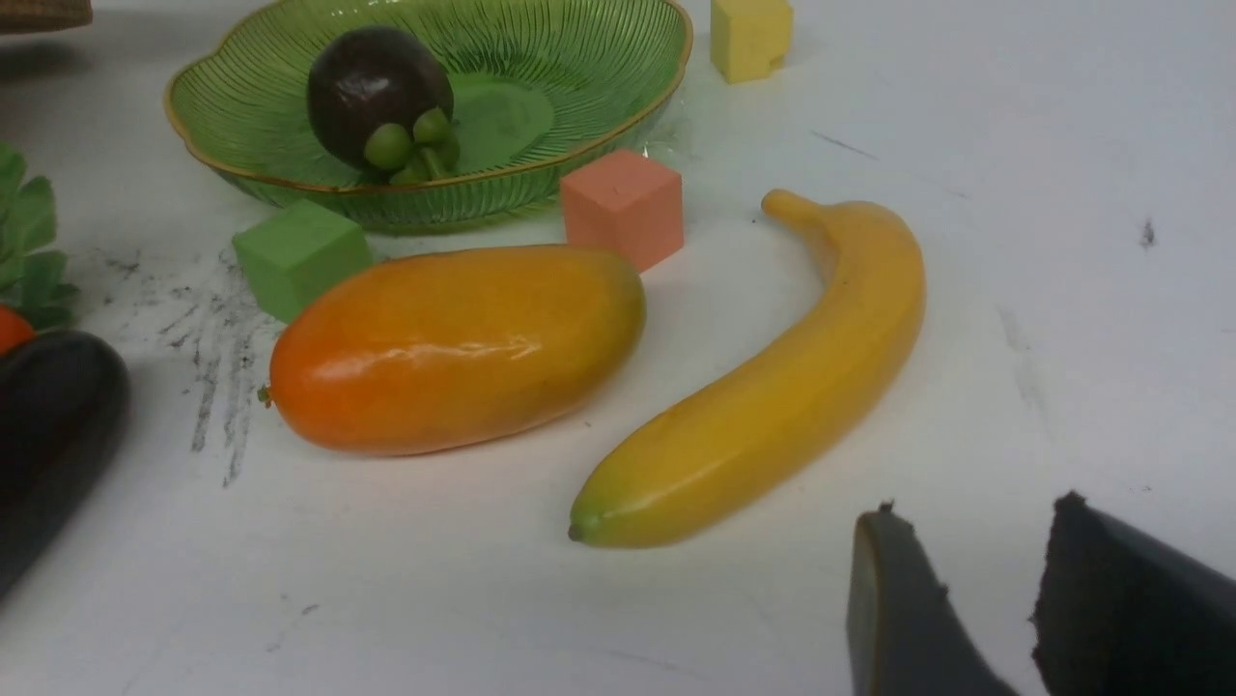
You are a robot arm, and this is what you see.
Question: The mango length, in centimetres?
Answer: 12

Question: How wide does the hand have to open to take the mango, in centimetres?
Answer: 6

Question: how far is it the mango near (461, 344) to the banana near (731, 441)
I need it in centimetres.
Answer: 8

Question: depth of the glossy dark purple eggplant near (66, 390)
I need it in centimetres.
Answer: 28

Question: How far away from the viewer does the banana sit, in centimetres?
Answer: 25

